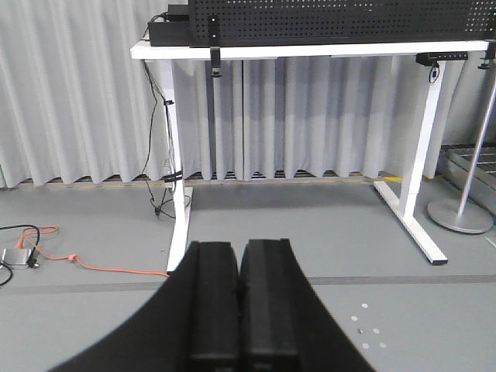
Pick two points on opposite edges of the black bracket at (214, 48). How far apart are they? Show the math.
True size ≈ 17.9 cm
Edge pixels: (213, 15), (215, 77)
Apparent size = √((215 − 213)² + (77 − 15)²) = 62 px
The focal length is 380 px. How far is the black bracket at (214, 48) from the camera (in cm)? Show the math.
Distance = focal length × true size ÷ apparent size = 380 × 17.9 ÷ 62 = 109.7 cm
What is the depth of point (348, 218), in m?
1.814
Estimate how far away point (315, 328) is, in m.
0.082
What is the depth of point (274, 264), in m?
0.108
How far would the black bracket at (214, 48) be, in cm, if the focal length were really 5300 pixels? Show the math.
Distance = focal length × true size ÷ apparent size = 5300 × 17.9 ÷ 62 = 1530.2 cm
